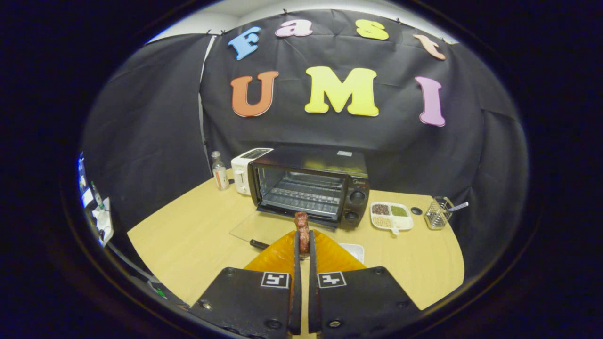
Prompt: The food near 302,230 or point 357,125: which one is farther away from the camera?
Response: point 357,125

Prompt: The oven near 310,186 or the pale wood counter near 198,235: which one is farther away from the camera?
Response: the oven

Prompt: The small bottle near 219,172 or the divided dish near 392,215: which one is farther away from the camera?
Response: the small bottle

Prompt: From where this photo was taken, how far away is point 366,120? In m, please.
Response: 0.632 meters

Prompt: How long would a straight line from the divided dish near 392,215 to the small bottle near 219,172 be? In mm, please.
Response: 711 millimeters

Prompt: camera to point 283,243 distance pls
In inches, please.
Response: 4.4 inches

